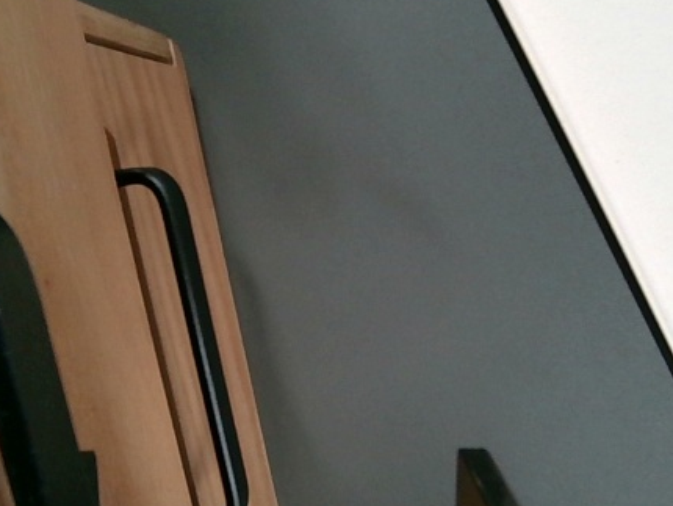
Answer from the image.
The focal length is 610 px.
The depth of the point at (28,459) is 10.3 cm.
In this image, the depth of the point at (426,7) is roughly 33.9 cm.
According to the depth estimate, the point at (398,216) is 36.2 cm from the camera.
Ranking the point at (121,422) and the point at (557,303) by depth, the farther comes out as the point at (557,303).
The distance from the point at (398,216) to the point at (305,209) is 5.7 cm.
